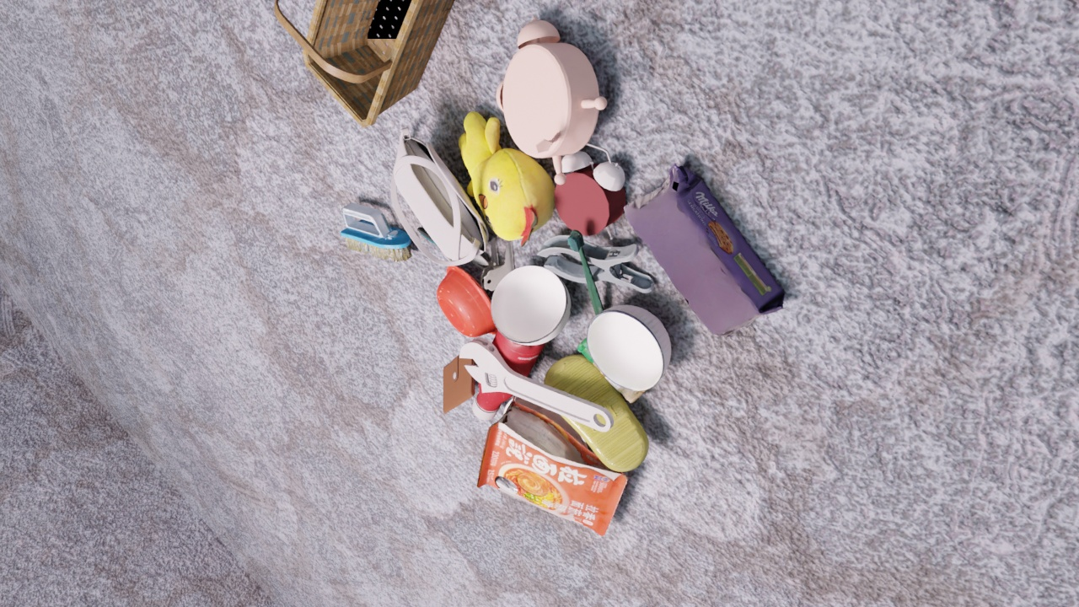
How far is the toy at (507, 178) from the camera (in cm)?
102.9
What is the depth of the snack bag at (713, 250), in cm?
90.4
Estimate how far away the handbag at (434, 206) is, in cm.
106.0
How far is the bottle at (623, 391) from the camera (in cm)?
108.4
